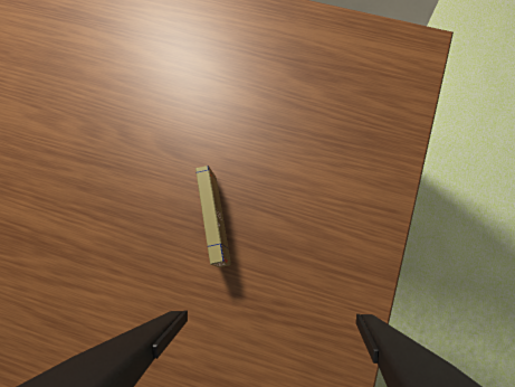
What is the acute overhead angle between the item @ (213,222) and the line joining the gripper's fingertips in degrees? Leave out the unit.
77
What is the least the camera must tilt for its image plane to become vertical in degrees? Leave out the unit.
70
